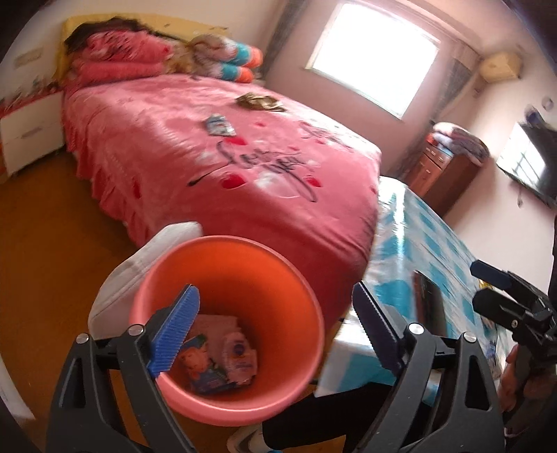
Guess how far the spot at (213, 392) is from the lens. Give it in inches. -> 9.9 inches.
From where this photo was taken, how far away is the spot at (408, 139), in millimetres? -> 2186 millimetres.
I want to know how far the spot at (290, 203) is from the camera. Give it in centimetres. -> 42.2 centimetres.
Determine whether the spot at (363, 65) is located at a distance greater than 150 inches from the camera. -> No.
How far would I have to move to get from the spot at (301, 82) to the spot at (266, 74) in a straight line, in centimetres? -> 53.1 centimetres.
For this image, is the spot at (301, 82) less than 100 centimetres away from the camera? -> No.
